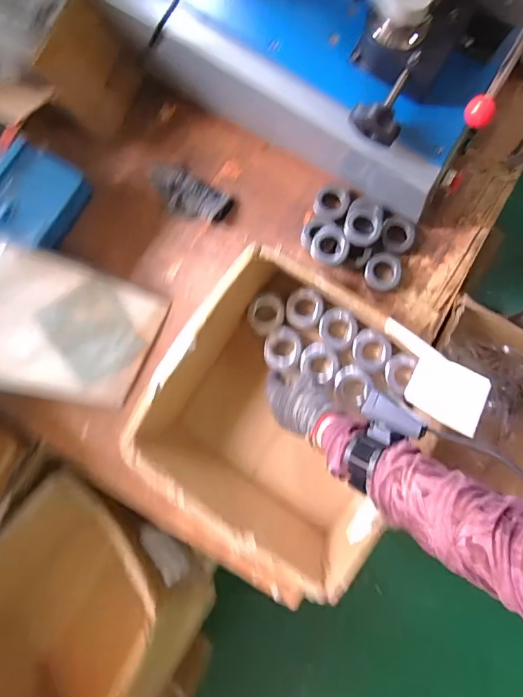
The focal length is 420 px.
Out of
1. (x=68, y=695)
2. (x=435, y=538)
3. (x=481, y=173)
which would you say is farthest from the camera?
(x=68, y=695)

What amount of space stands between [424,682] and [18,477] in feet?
4.465

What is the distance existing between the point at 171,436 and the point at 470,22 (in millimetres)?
691

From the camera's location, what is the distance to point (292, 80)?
50.8 cm

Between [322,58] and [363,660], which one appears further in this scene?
[363,660]

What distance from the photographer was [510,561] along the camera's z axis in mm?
319

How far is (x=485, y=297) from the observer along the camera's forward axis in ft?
3.978

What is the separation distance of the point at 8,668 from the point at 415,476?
84.5 cm

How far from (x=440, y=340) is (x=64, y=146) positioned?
0.714 meters

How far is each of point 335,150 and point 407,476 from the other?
45.9 cm

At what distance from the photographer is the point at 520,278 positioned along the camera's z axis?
47.37 inches

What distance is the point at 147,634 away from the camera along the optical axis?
745 mm

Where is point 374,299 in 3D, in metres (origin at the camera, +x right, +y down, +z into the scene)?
(0.196, -0.093, 0.696)

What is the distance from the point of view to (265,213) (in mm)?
742

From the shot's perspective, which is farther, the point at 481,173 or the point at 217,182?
the point at 217,182

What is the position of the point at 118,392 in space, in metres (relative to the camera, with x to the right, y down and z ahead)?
(-0.208, 0.048, 0.749)

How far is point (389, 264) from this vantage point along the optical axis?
66.7 cm

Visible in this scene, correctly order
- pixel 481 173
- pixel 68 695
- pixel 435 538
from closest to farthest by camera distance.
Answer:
1. pixel 435 538
2. pixel 481 173
3. pixel 68 695

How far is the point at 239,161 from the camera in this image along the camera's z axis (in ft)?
2.402

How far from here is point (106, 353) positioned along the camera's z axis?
28.55 inches

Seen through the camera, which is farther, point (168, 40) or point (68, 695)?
point (68, 695)

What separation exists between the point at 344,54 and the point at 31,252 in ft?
1.656

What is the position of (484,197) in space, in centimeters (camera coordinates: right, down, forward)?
(39.8, -27.4, 65.6)
